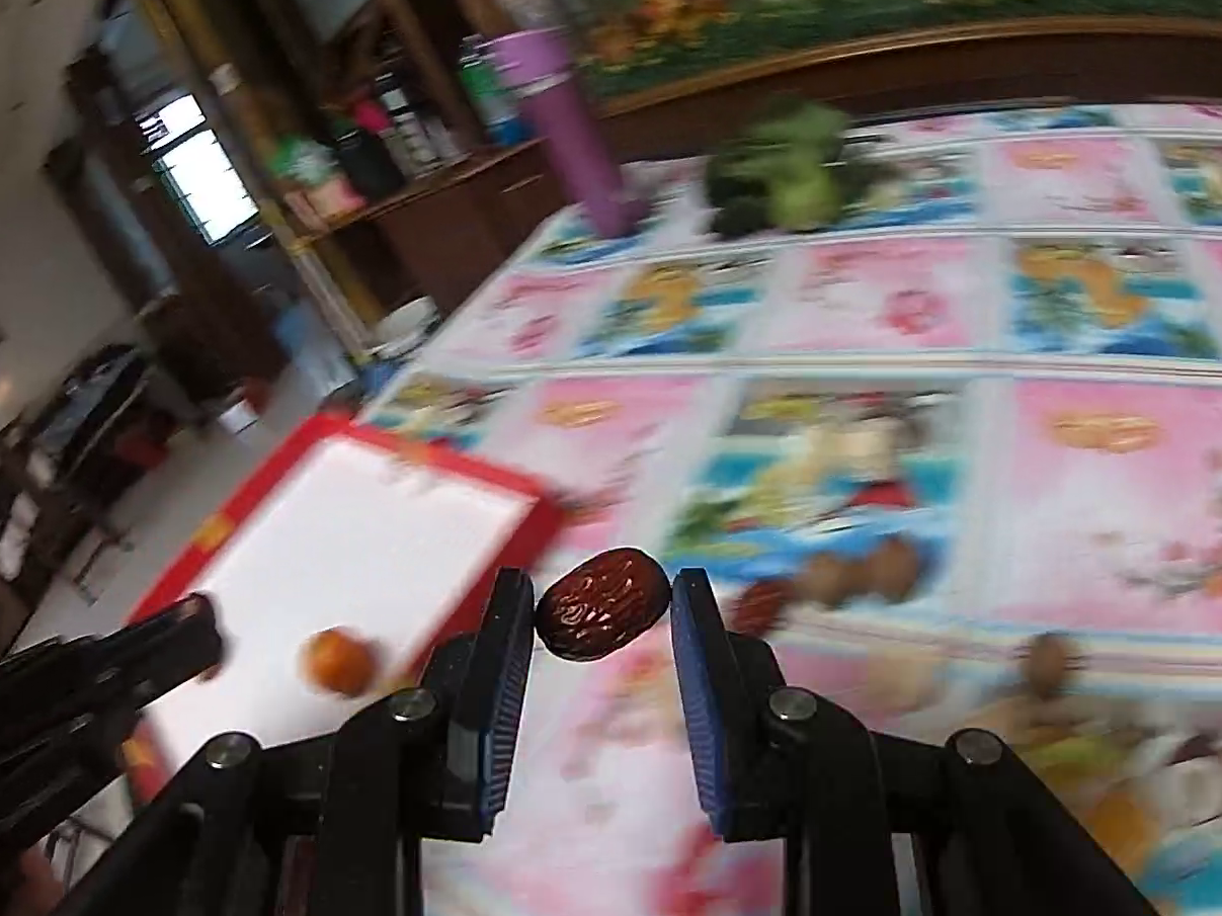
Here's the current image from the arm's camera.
Pushing the purple cylinder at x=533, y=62 to the brown round fruit at x=594, y=609 moves it, in depth from the camera, closer
Vertical direction of the brown round fruit at x=594, y=609 from the purple cylinder in the frame: down
